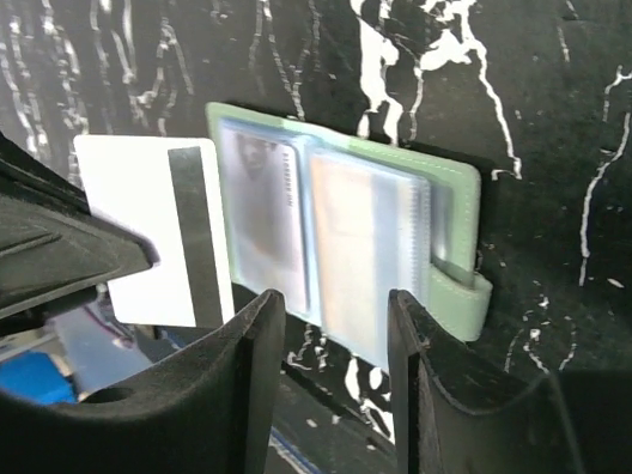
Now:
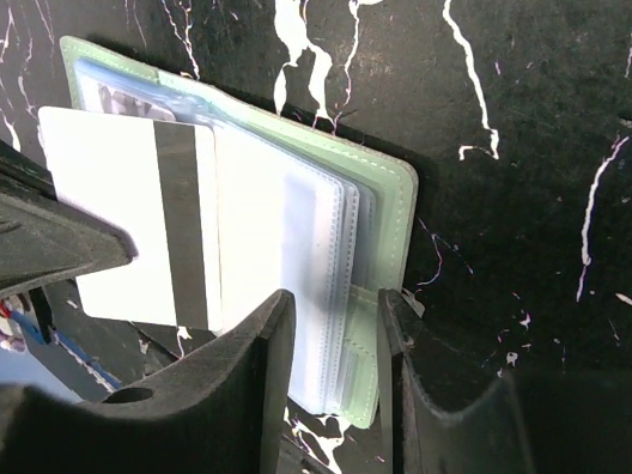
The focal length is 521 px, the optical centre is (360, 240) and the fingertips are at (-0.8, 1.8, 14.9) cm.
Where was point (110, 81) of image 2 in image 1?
[244, 130]
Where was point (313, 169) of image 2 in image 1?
[396, 173]
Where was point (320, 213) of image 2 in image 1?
[402, 205]
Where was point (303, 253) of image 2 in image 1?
[388, 237]
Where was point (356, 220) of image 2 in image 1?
[431, 211]
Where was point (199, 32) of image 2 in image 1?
[305, 87]
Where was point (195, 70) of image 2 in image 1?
[300, 114]
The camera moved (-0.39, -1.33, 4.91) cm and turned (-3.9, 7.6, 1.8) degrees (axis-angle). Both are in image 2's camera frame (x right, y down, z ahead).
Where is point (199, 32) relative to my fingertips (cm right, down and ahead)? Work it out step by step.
Match in image 1: (305, 87)
Lens distortion: small
Without the rotation = (305, 87) rotated by (3.9, -7.6, -1.8) degrees = (226, 46)
Parallax in x = 226 - 199 = 27 px
Pixels from centre = 226 - 360 = -134 px
Depth = (focal length * move right - pixels from centre * move ahead) / parallax = (521 * (-0.39) - (-134) * 4.91) / 27 = (-203.19 - (-657.94)) / 27 = 454.75 / 27 = 16.8 cm
Right of the camera = (x - centre x) * depth / focal length = (199 - 360) * 16.8 / 521 = -5.2 cm
Down from the camera = (y - centre y) * depth / focal length = (32 - 240) * 16.8 / 521 = -6.7 cm
From the fingertips = (right, down, depth) - fingertips = (-5.2, -6.7, 16.8) - (-0.8, 1.8, 14.9) = (-4.4, -8.5, 1.9) cm
Between the fingers? no
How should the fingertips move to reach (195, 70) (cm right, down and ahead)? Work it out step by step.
Match in image 1: (300, 114)
Lens distortion: small
Without the rotation = (300, 114) rotated by (3.9, -7.6, -1.8) degrees = (222, 75)
Parallax in x = 222 - 195 = 27 px
Pixels from centre = 222 - 360 = -138 px
Depth = (focal length * move right - pixels from centre * move ahead) / parallax = (521 * (-0.39) - (-138) * 4.91) / 27 = (-203.19 - (-677.58)) / 27 = 474.39 / 27 = 17.6 cm
Right of the camera = (x - centre x) * depth / focal length = (195 - 360) * 17.6 / 521 = -5.6 cm
Down from the camera = (y - centre y) * depth / focal length = (70 - 240) * 17.6 / 521 = -5.7 cm
From the fingertips = (right, down, depth) - fingertips = (-5.6, -5.7, 17.6) - (-0.8, 1.8, 14.9) = (-4.8, -7.5, 2.7) cm
Between the fingers? no
